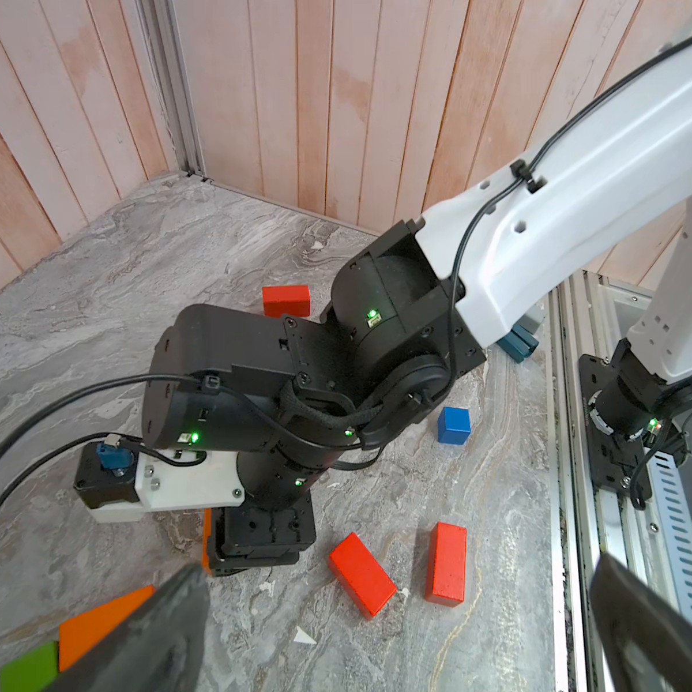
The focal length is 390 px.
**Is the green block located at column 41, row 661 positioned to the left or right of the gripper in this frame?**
left

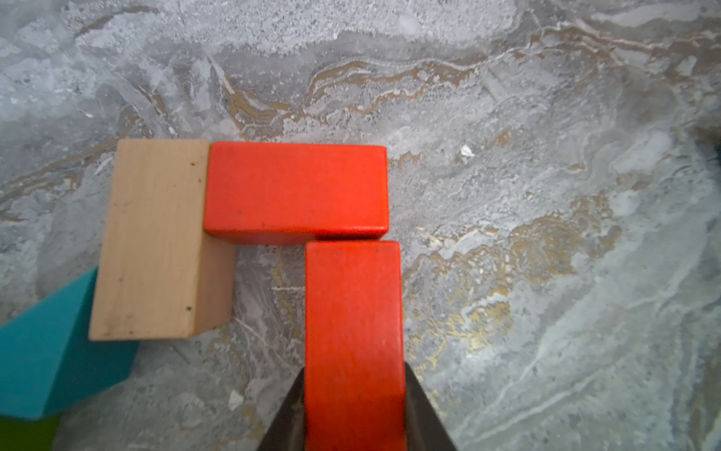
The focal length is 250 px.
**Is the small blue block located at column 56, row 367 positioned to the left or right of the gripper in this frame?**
left

